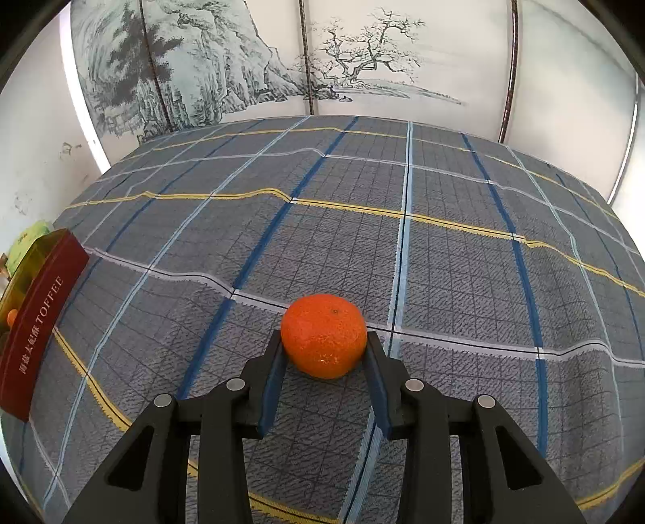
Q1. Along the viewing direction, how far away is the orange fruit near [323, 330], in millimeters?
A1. 99 mm

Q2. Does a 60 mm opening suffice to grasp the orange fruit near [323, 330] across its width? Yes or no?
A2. yes

